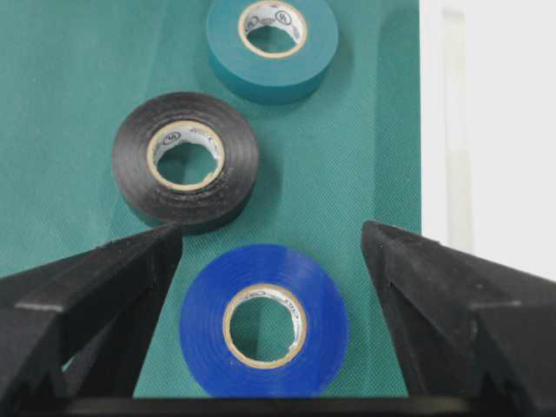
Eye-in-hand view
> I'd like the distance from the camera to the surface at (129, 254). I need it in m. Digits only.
0.119
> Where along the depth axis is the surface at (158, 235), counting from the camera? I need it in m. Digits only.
0.137
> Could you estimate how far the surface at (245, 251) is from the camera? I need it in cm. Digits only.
25.5
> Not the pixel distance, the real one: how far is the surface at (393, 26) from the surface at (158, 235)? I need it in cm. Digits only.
24.2
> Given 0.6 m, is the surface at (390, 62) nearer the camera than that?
yep
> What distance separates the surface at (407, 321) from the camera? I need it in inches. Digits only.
5.0
